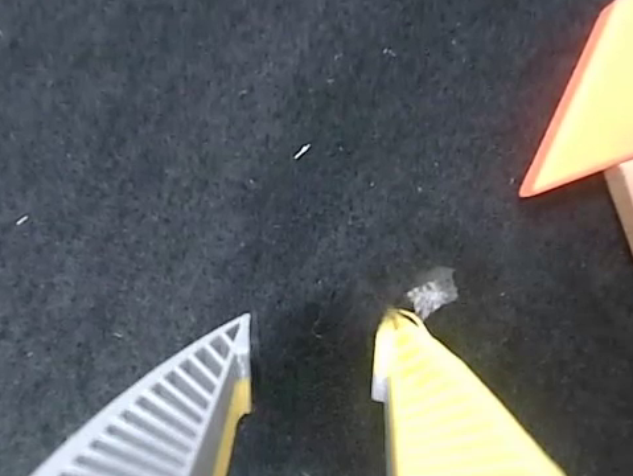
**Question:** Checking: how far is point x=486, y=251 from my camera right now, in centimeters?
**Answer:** Roughly 14.3 centimeters.

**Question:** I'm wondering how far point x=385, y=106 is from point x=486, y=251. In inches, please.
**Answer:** My estimate is 1.6 inches.

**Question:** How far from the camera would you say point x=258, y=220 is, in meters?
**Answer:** Roughly 0.142 meters.

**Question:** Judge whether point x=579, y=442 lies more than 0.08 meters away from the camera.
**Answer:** yep

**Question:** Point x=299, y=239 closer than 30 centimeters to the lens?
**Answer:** yep

